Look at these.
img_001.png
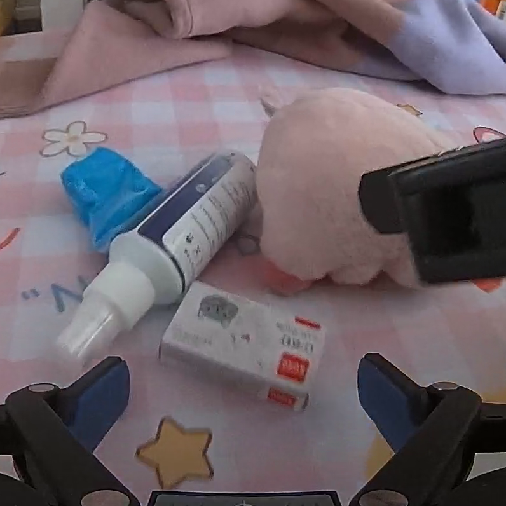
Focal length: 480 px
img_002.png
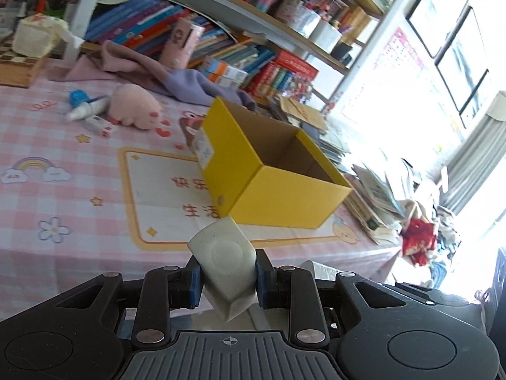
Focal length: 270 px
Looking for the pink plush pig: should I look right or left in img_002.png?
Left

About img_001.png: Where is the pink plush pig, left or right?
Right

